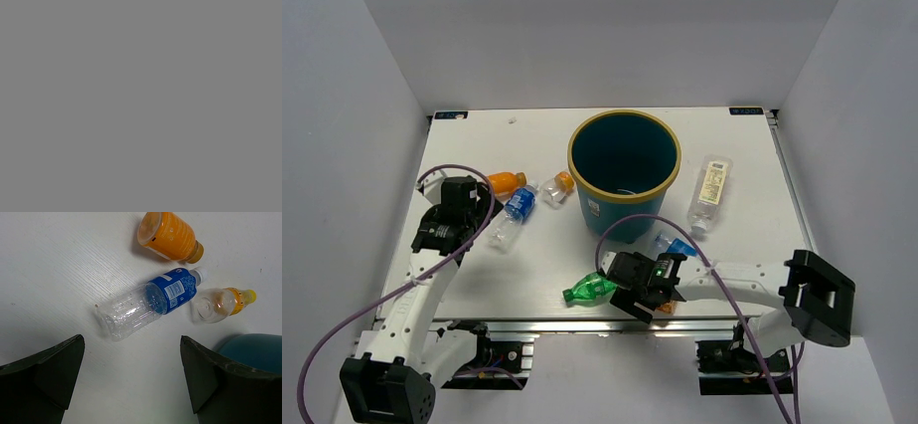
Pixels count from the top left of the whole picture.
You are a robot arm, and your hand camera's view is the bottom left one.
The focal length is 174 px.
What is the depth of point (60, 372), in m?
0.104
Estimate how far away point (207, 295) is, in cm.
31.9
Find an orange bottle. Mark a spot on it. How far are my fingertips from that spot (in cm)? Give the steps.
Where the fingertips would meet: at (131, 339), depth ≈ 14.9 cm
Orange bottle: at (169, 236), depth ≈ 25.4 cm
Forward = object depth - fingertip depth = 25.4 - 14.9 = 10.5 cm
Right of the fingertips ≈ 5.3 cm
Down from the fingertips ≈ -13.9 cm
Straight-line distance = √(forward² + right² + down²) = √(10.5² + 5.3² + (-13.9)²) = 18.2 cm
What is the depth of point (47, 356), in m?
0.095
